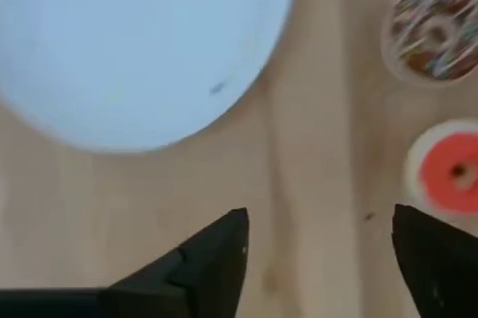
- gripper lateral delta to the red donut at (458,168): 7.3cm to the right
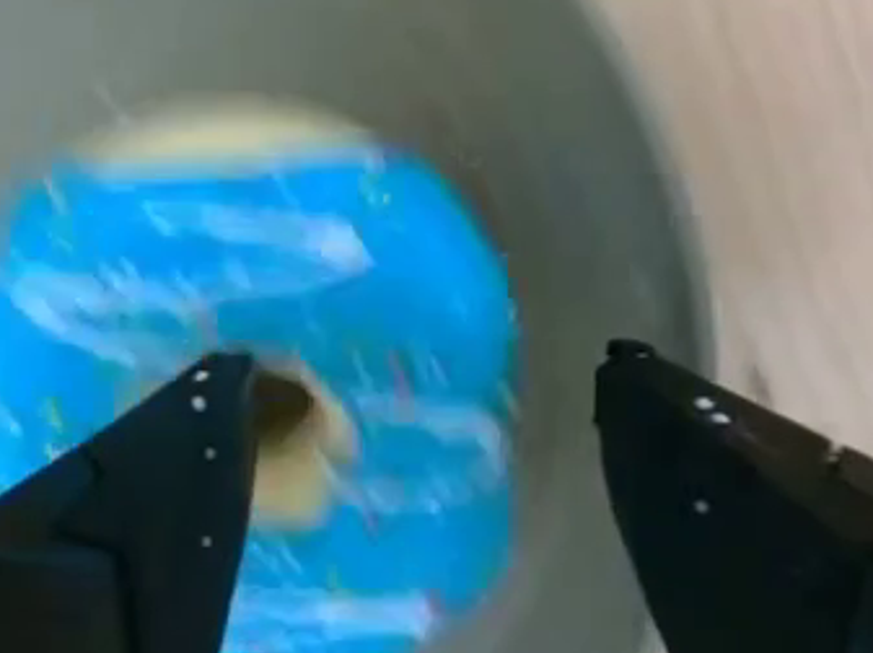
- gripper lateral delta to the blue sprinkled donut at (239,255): 2.3cm to the left
